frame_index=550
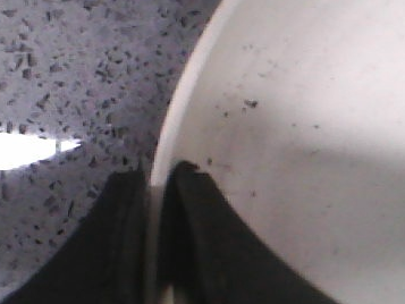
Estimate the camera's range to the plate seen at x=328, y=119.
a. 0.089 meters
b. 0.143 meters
b
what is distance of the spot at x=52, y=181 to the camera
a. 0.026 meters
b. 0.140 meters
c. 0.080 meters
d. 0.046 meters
b
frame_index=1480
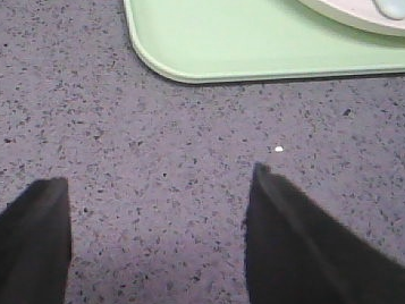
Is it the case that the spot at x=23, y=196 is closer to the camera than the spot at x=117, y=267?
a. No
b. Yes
b
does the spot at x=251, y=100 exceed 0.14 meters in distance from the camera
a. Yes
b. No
a
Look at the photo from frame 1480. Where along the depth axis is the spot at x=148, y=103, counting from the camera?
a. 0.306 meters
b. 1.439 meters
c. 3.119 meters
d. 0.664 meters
a
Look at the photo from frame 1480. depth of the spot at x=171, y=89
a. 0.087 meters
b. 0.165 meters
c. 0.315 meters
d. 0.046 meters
c
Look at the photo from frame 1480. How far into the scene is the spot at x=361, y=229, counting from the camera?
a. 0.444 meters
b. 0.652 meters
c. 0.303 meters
c
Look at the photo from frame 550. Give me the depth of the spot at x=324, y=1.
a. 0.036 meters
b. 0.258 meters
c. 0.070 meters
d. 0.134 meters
d
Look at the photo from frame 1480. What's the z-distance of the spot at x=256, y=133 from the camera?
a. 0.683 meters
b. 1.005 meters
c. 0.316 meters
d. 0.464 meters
c
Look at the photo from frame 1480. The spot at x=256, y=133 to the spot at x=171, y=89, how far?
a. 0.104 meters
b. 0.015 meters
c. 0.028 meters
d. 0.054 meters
d
